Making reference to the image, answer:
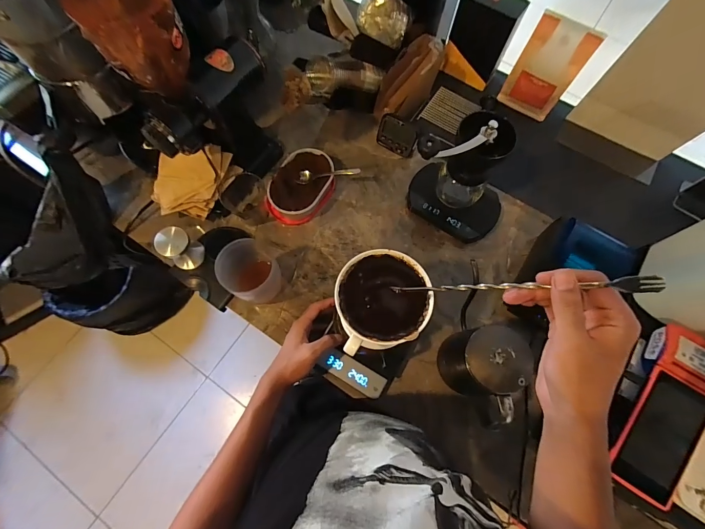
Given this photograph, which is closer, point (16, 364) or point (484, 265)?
point (484, 265)

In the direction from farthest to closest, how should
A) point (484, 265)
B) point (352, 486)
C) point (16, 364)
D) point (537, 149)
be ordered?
point (16, 364), point (537, 149), point (484, 265), point (352, 486)

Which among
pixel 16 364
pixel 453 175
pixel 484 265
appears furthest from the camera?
pixel 16 364

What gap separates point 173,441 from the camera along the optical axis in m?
1.342

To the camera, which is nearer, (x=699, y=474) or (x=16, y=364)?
(x=699, y=474)

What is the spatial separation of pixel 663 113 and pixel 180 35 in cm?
82.7

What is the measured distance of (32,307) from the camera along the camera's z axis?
4.901ft

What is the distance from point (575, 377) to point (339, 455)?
0.218 metres

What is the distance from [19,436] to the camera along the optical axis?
1.313 meters

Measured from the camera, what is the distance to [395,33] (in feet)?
2.010

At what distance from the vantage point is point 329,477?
27.8cm

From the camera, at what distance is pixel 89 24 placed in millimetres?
368

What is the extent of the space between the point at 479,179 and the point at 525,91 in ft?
0.983

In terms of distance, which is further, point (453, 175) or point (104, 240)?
point (104, 240)

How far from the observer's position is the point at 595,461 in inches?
10.69

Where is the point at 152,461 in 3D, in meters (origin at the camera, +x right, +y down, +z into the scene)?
(-0.792, 0.780, 1.304)

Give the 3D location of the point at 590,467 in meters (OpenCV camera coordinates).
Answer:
(0.197, 0.168, 0.272)

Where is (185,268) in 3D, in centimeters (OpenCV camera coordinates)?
(-31.4, 0.8, 61.6)

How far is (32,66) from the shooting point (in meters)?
0.445

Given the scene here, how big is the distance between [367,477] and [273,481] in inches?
7.93

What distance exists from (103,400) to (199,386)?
0.460 m

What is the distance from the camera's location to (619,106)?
658mm

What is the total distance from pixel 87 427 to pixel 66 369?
27.2 centimetres
